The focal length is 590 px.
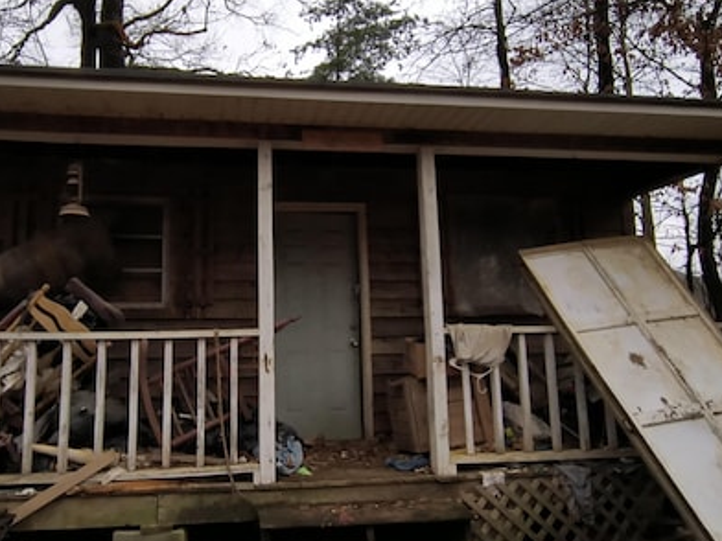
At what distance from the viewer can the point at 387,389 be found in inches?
217

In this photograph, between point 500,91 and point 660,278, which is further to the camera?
point 660,278

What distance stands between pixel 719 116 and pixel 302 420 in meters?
4.10

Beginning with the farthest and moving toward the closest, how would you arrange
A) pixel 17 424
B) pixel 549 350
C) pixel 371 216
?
pixel 371 216, pixel 549 350, pixel 17 424

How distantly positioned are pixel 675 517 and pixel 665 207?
9247 millimetres

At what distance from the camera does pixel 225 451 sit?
396 centimetres

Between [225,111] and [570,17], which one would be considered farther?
[570,17]

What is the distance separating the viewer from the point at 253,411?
185 inches

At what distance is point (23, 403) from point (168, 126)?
2250 millimetres

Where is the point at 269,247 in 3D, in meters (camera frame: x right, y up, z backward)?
(-0.64, 0.16, -4.04)

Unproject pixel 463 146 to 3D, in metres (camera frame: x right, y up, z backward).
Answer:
(0.74, 0.93, -4.56)

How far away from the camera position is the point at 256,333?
3942mm

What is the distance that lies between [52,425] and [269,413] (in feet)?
5.22

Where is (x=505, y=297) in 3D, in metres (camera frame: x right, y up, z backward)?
(1.40, -0.26, -6.08)

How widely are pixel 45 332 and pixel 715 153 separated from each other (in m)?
5.35

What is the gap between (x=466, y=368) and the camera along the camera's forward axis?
4.42 metres

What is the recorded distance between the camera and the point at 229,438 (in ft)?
13.9

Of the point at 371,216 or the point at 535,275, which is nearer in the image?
the point at 535,275

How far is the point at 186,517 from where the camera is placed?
11.9ft

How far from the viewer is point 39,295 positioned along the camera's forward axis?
4.17m

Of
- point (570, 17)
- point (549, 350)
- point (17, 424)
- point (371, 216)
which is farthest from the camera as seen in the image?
point (570, 17)

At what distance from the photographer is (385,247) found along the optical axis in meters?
5.93

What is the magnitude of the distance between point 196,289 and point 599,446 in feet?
11.6
